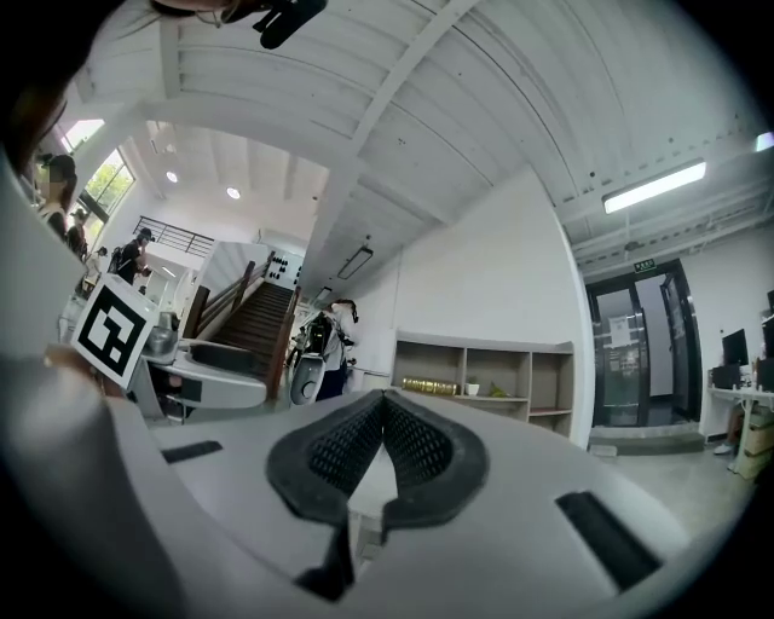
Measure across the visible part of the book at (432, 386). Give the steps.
Physical span ≈ 22.5 cm
Edges: (401, 383), (457, 390)
Span in the image = √((457 − 401)² + (390 − 383)²) = 56 px
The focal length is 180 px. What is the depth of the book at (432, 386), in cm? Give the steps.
Distance from the camera = focal length × physical span ÷ span in the image = 180 × 22.5 ÷ 56 = 72.3 cm
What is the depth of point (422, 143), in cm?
126.1
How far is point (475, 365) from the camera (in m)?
0.814
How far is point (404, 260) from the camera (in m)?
2.632
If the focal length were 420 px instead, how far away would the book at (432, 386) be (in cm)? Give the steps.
Distance from the camera = focal length × physical span ÷ span in the image = 420 × 22.5 ÷ 56 = 168.8 cm
